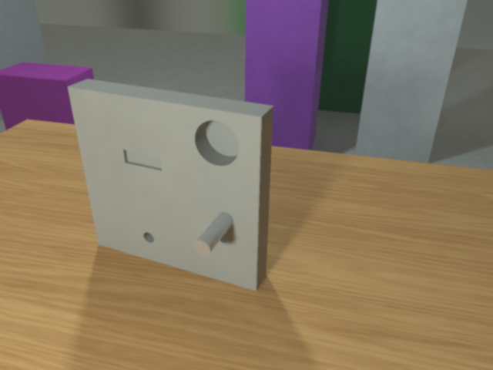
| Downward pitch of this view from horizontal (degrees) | 29 |
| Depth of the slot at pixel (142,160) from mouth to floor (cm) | 0.4 |
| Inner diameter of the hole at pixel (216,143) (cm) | 4.0 |
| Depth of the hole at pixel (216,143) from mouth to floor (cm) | 2.1 |
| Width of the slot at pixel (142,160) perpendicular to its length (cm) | 1.4 |
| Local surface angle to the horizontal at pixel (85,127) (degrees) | 90 |
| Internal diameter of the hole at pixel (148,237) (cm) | 1.2 |
